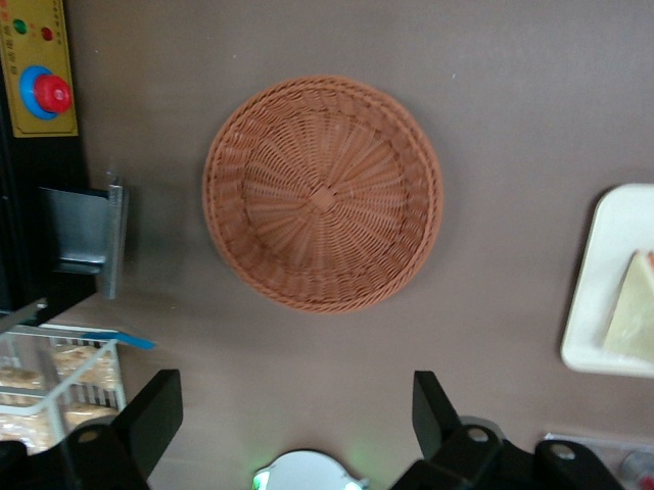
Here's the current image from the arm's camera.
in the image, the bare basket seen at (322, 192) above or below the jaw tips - above
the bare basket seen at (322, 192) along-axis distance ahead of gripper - 37 cm
